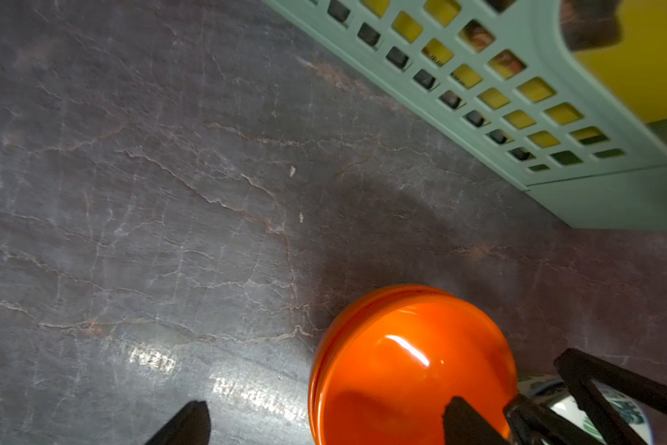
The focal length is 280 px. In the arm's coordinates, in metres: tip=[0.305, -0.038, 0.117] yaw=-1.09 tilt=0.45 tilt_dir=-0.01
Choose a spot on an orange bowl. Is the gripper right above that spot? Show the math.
Orange bowl: at (410, 349)
Going straight down, the gripper lands at: (291, 318)
Offset right in the picture ≈ 0.072 m
Offset up in the picture ≈ -0.014 m
Picture right, in the arm's axes = (cos(yaw), sin(yaw)) = (cos(-1.09), sin(-1.09)) = (0.462, -0.887)
Picture up, in the arm's axes = (-sin(yaw), cos(yaw)) = (0.887, 0.462)
Move = offset right × picture right + offset up × picture up = 0.072 × (0.462, -0.887) + (-0.014) × (0.887, 0.462) = (0.021, -0.070) m
Goal = tip + move = (0.305, -0.038) + (0.021, -0.070) = (0.326, -0.108) m
Length of the move = √(0.021² + (-0.070)²) = 0.073 m
Lined up (within 0.02 m)? 0.073 ≥ 0.02, so no
